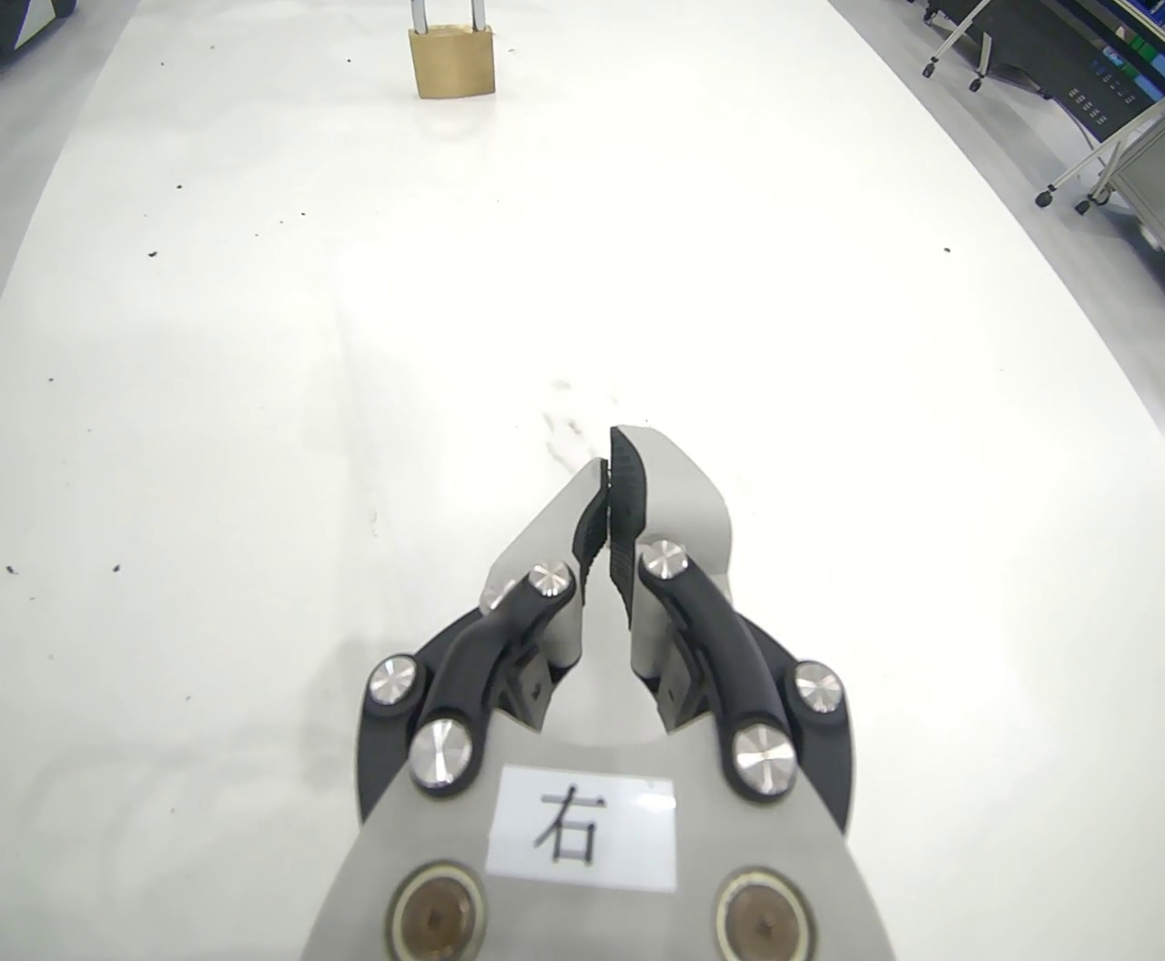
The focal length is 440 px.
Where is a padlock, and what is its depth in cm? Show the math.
Location: (454, 60)
Endpoints: (411, 50), (493, 47)
Size in pixels = sqrt((493 - 411)**2 + (50 - 47)**2) = 82 px
Real size ~ 4.3 cm
Distance = focal length * real size / size in pixels = 440 * 4.3 / 82 = 23.1 cm
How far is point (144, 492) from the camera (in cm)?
13.5
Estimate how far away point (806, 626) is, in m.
0.145
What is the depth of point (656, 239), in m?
0.209
